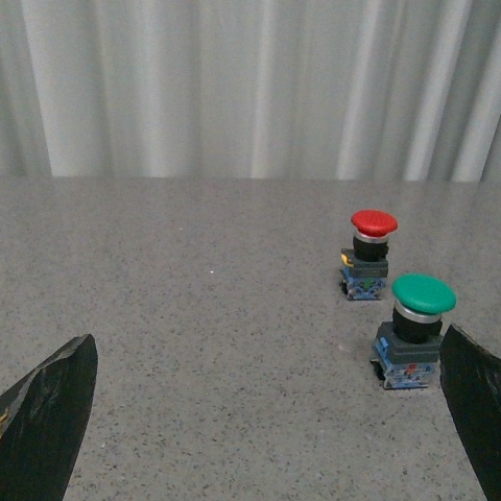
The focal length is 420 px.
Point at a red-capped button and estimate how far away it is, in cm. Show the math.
Location: (373, 223)
Endpoints: (353, 223), (397, 223)
Apparent size = 397 - 353 = 44 px
True size ≈ 3.7 cm
Depth = focal length × true size / apparent size = 420 × 3.7 / 44 = 35.3 cm
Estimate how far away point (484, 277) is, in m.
0.42
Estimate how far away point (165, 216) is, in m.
0.55
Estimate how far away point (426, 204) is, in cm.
59.5
